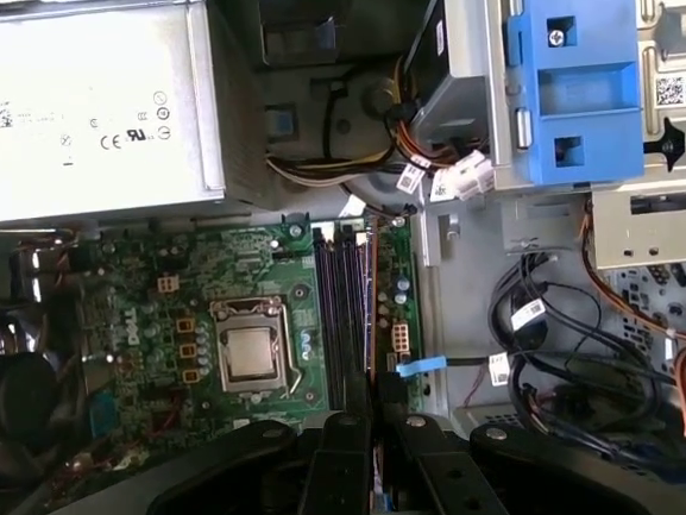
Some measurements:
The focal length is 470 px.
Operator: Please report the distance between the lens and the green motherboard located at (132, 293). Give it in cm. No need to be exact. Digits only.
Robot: 33
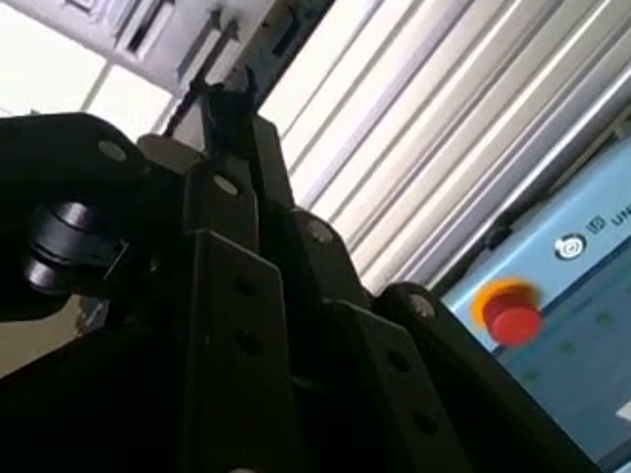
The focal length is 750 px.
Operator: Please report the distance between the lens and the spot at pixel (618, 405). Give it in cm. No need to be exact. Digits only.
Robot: 52
